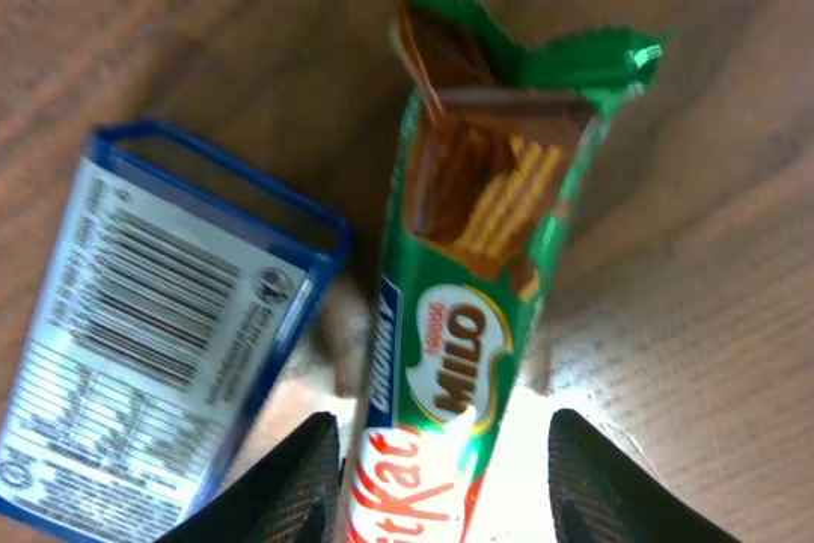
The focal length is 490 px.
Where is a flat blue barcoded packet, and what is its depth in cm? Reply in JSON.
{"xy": [142, 362], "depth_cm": 8.1}
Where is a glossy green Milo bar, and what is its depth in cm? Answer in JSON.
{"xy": [465, 347], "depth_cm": 7.2}
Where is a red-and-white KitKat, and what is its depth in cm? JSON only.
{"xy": [389, 490], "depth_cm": 8.4}
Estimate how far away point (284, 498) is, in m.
0.068
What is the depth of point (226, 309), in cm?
7.7
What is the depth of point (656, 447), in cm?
11.0
